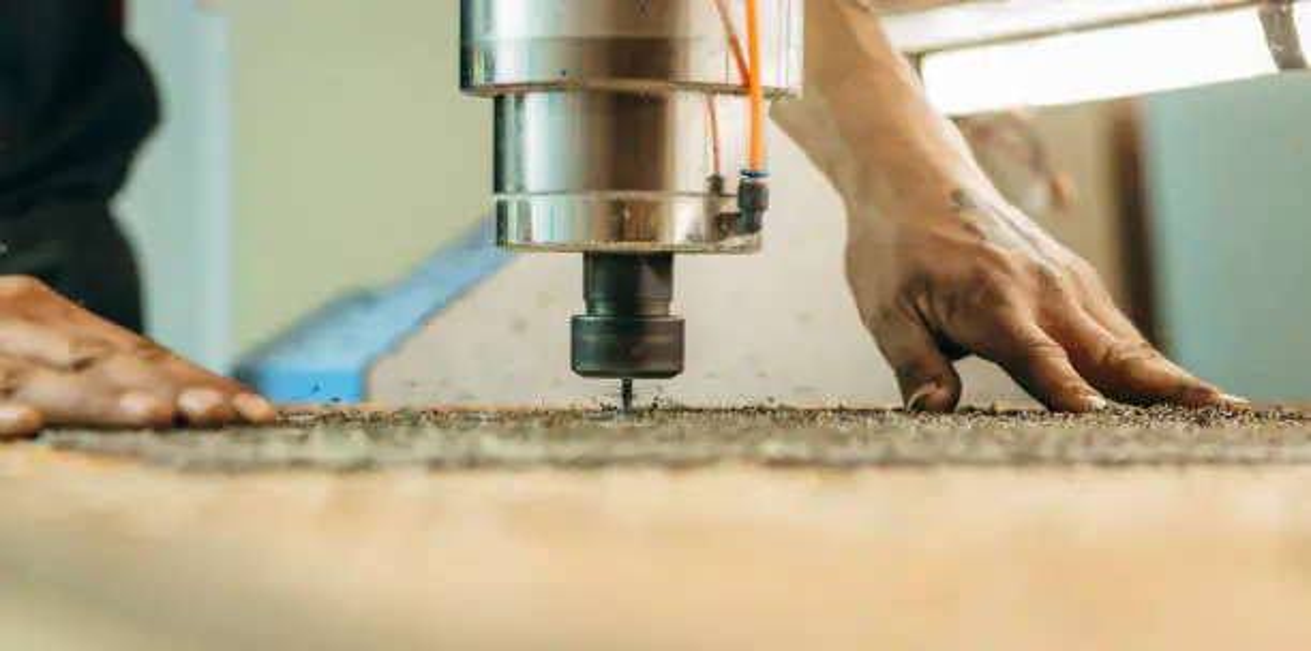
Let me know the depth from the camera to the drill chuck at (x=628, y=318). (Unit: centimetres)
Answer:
About 81.1 cm
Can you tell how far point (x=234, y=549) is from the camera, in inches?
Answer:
About 21.0 in
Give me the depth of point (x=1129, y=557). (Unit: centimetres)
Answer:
About 53.2 cm
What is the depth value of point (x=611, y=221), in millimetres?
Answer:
About 786 mm
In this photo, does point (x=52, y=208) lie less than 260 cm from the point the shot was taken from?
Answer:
Yes
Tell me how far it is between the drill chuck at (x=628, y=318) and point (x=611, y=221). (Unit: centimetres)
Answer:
About 4.3 cm
